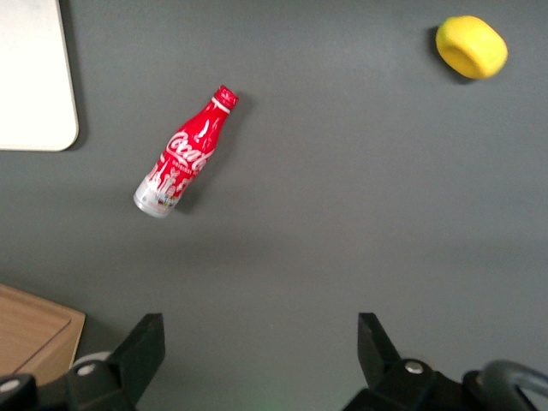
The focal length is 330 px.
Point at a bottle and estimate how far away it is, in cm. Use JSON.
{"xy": [191, 145], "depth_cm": 39.8}
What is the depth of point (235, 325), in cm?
52.3
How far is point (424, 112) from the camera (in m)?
0.424
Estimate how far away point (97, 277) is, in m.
0.506
